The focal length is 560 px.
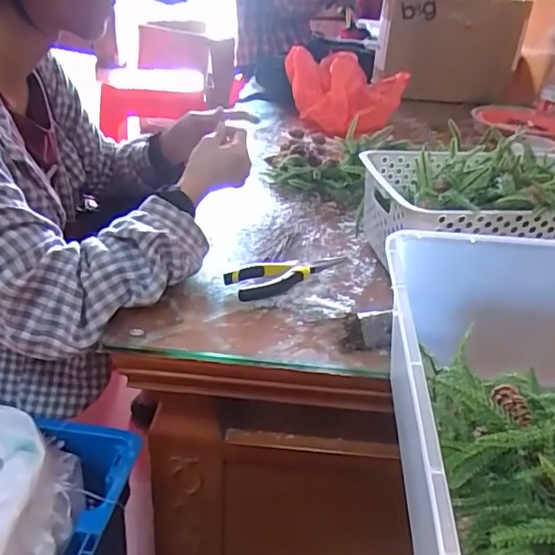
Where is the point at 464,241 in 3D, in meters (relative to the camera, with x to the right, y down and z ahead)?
(0.157, -0.030, 0.467)

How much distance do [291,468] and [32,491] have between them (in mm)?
293

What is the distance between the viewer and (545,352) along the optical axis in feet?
1.71

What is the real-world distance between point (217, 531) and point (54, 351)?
33.7 centimetres

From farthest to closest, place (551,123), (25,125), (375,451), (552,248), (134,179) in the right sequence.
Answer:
(551,123) → (134,179) → (25,125) → (375,451) → (552,248)

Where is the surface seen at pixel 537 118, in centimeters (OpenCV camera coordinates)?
(67.6, -41.3, 145.2)

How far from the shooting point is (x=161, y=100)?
75.60 inches

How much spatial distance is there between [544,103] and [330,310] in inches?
45.68

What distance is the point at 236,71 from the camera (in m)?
2.42

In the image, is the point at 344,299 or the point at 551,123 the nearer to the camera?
the point at 344,299

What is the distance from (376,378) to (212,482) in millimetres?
279

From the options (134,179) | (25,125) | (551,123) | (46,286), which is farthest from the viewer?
(551,123)

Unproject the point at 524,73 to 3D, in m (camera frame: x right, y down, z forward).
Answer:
(0.846, -0.698, 1.906)

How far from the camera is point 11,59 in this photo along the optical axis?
68.9 centimetres

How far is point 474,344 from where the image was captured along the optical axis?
0.53 metres

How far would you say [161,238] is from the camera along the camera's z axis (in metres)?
0.60

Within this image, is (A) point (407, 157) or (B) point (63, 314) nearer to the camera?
(B) point (63, 314)

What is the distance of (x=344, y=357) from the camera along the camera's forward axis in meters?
0.56

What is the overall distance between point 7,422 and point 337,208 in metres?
0.56

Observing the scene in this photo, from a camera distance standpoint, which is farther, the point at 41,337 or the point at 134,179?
the point at 134,179

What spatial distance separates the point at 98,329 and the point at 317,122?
3.043 ft

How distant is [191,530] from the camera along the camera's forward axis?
737 millimetres

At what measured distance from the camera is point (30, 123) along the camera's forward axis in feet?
2.30
